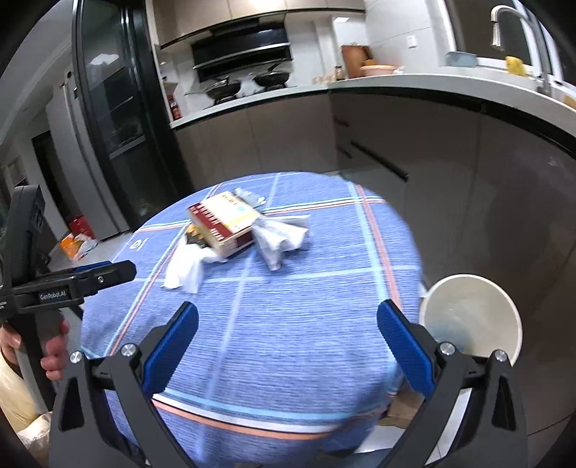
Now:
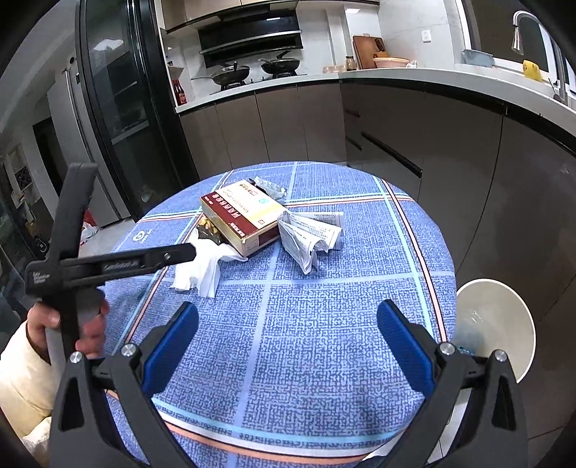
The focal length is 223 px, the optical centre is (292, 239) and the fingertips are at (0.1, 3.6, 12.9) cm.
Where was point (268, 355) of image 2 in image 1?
[238, 339]
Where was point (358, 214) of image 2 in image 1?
[328, 217]
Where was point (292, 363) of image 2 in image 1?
[258, 346]
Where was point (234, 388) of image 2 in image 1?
[208, 367]
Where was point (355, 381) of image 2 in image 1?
[311, 362]
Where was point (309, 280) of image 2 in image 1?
[278, 276]
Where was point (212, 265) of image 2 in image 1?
[195, 266]
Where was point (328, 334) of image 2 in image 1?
[290, 322]
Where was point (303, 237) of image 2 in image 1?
[272, 239]
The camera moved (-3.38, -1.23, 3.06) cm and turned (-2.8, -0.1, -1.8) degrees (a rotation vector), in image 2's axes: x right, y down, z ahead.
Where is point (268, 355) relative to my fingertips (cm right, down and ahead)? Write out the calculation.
In image 1: (238, 339)
Lens distortion: too large to triangulate
Depth ≈ 16.7 cm
Right of the camera ≈ -2.0 cm
Down from the camera ≈ 9.7 cm
Offset = (right, down, depth) - fingertips = (-2.0, 9.7, 16.7) - (0.1, 3.6, 12.9) = (-2.1, 6.1, 3.8) cm
Between the fingers? no
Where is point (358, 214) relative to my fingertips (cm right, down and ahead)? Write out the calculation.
In image 1: (328, 217)
Lens distortion: small
Corrected for the turn = (328, 217) rotated by (2.8, 0.1, 1.8) degrees = (329, 207)
Parallax in x = 329 - 358 = -29 px
Pixels from centre = 329 - 292 = 37 px
Depth = (focal length * move right - pixels from centre * move ahead) / parallax = (223 * (-3.38) - 37 * 3.06) / (-29) = (-753.74 - 113.22) / (-29) = -866.96 / (-29) = 29.9 cm
Right of the camera ≈ 9.1 cm
Down from the camera ≈ -3.5 cm
Offset = (right, down, depth) - fingertips = (9.1, -3.5, 29.9) - (0.1, 3.6, 12.9) = (9.0, -7.1, 17.0) cm
Between the fingers? no
